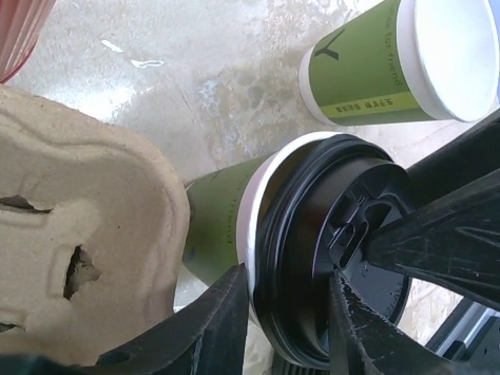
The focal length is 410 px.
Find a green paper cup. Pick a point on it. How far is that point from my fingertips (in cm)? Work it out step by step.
Where the fingertips would meet: at (287, 277), depth ≈ 14.8 cm
Green paper cup: at (417, 58), depth ≈ 20.7 cm
Forward = object depth − fingertip depth = 20.7 − 14.8 = 5.9 cm
Right of the fingertips ≈ 6.2 cm
Down from the fingertips ≈ -10.1 cm
Total distance = √(forward² + right² + down²) = √(5.9² + 6.2² + (-10.1)²) = 13.2 cm
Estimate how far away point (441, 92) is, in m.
0.214
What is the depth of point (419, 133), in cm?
39.3
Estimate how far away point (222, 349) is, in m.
0.081
